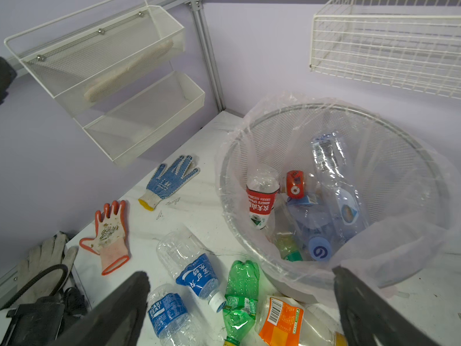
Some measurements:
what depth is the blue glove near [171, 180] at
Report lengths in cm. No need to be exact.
66 cm
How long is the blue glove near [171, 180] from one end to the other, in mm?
225 mm
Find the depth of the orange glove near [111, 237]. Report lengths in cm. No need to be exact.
56 cm
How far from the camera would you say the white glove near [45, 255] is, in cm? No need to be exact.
57 cm
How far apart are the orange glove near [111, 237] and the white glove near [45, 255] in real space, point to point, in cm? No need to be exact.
21 cm
